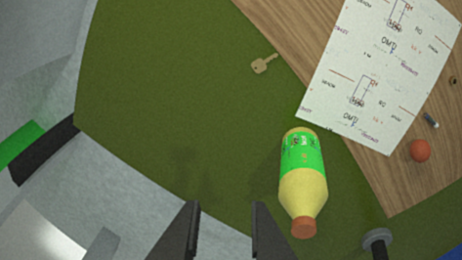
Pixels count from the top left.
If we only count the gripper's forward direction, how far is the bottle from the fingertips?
10.0 centimetres

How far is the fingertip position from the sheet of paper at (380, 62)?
32.8 centimetres

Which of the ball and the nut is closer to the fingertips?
the ball

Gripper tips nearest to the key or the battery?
the key

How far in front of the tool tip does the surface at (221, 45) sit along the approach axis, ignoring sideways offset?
28.4 centimetres

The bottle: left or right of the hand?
right

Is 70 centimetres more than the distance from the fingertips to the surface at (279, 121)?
yes

